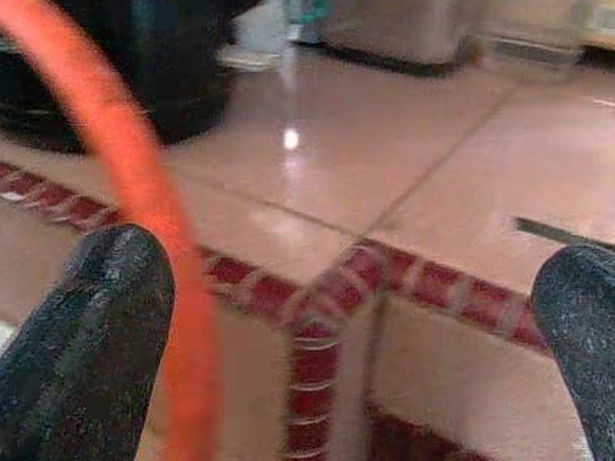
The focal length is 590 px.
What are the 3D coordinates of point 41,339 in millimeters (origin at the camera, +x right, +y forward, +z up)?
(-31, 69, -13)

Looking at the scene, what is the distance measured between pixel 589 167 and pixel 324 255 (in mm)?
183

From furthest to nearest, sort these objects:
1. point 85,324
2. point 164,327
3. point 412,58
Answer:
point 412,58
point 164,327
point 85,324

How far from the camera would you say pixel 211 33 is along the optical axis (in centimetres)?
29.7

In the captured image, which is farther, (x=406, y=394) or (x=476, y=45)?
(x=476, y=45)

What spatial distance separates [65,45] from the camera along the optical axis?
175mm

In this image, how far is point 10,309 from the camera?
0.309 meters

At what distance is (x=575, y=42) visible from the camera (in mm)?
477

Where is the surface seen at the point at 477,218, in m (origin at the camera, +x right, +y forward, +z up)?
(0.078, 0.266, 0.005)

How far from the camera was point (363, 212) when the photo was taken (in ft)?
0.868

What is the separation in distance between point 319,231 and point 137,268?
0.162 m

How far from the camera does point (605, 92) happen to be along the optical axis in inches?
17.50

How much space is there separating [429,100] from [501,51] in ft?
0.375

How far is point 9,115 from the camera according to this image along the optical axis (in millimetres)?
285

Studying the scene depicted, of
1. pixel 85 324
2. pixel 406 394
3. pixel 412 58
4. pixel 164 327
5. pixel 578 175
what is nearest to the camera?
pixel 85 324

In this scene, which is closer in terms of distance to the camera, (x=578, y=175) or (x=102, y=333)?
(x=102, y=333)

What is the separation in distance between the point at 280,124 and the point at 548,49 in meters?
0.257

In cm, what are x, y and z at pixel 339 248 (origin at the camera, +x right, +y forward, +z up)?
(1.3, 23.8, -0.8)

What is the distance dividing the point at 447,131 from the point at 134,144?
0.791 feet

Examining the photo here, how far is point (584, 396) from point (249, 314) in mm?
138

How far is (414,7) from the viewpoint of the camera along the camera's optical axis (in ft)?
1.391

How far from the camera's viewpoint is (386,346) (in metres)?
0.245
